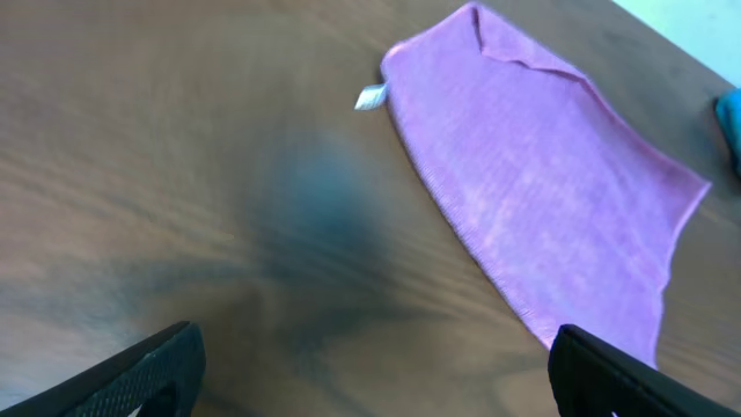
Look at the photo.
**Question:** What's the distance between the gripper's fingertips and the soft lilac cloth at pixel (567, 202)?
**Answer:** Around 286 mm

**Question:** Is the separation between the small white tag and the tool tip below 90 mm? True or false?
**Answer:** False

